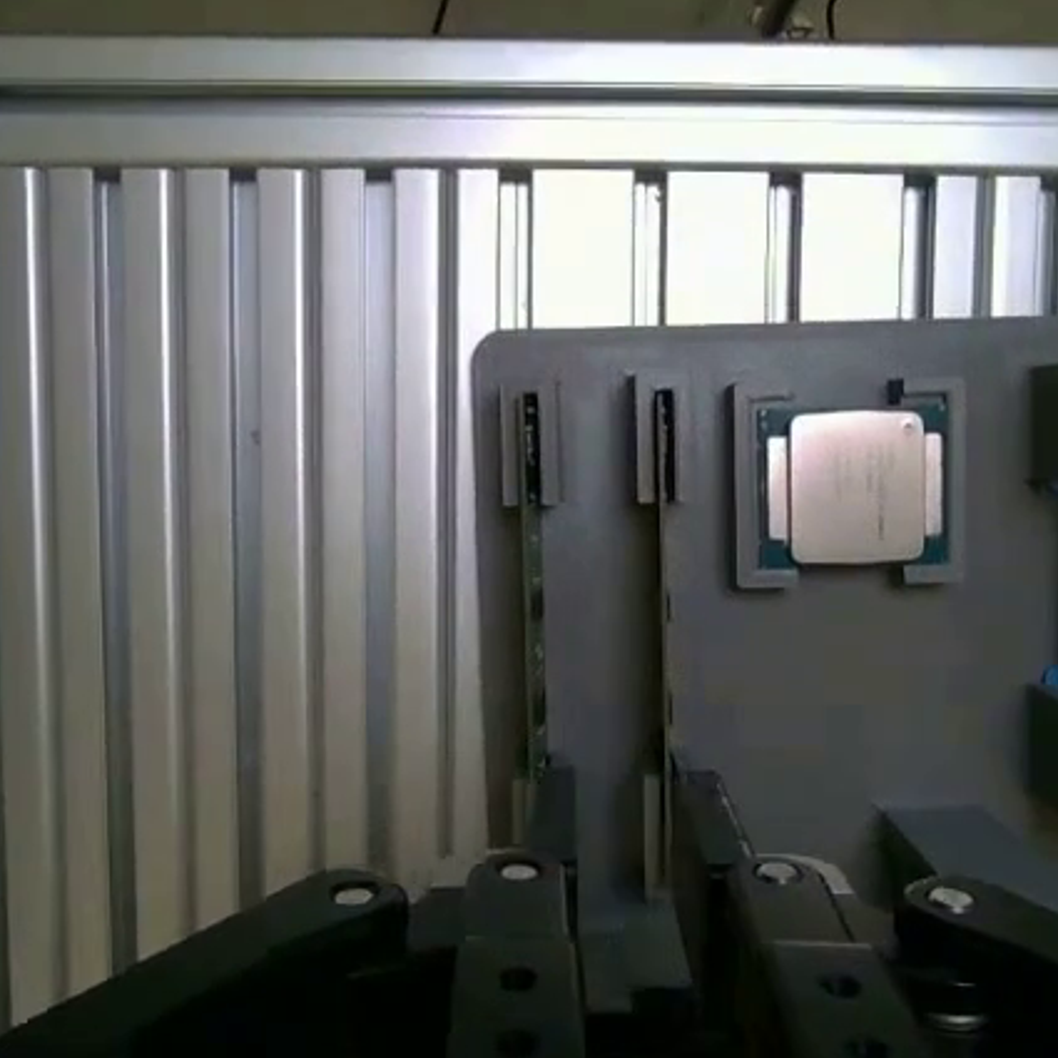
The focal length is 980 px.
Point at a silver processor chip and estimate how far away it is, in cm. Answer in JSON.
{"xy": [857, 461], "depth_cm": 27.0}
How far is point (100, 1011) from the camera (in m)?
0.081
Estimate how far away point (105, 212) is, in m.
0.291
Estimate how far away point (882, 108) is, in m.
0.287
